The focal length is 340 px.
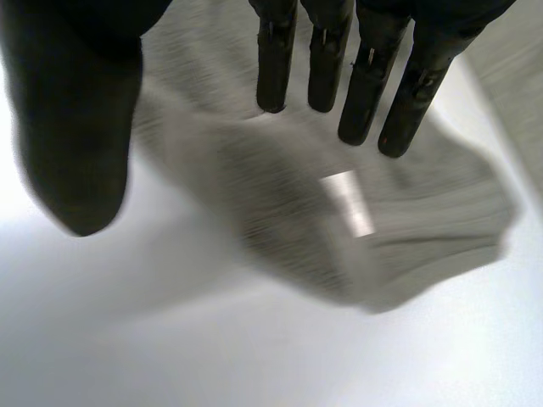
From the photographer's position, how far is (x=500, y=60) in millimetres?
569

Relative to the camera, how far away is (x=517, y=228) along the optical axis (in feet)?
1.544

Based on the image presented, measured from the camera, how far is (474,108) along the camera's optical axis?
1.860 feet

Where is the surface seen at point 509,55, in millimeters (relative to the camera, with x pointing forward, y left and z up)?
(557, -406, 245)

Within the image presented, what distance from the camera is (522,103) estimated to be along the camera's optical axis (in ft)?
1.794

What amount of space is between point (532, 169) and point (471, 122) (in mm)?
125

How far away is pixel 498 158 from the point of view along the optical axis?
53.8 cm

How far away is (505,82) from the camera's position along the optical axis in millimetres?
565

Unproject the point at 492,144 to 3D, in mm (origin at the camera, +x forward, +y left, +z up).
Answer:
(547, -370, 93)

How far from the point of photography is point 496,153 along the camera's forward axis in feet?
1.777

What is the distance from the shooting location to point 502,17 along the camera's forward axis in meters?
0.563

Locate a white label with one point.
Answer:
(347,204)
